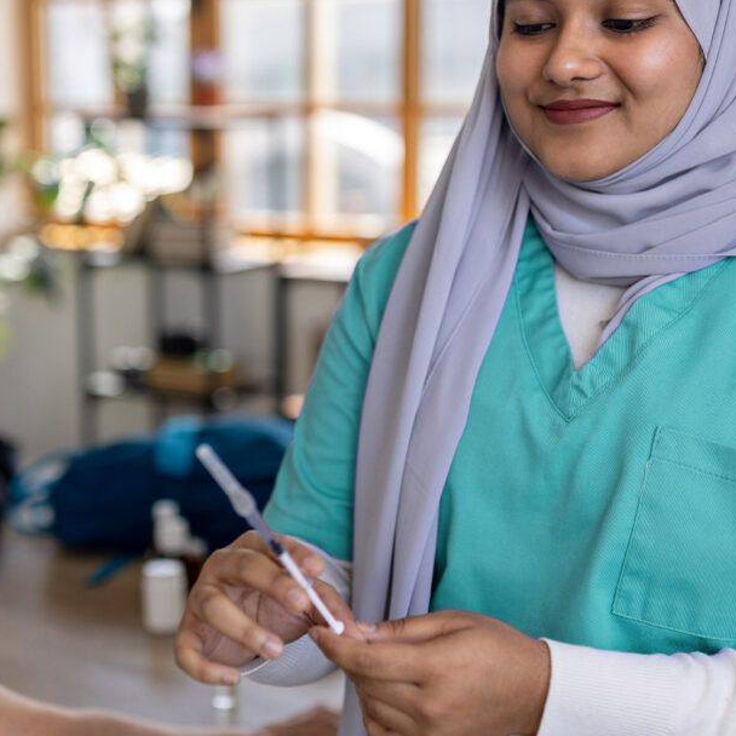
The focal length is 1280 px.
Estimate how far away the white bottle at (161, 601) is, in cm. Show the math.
Endpoints: (164, 557), (164, 635)
True span ≈ 12.7 cm
Apparent span = 635 − 557 = 78 px
Depth = focal length × true span / apparent span = 1280 × 12.7 / 78 = 208.4 cm
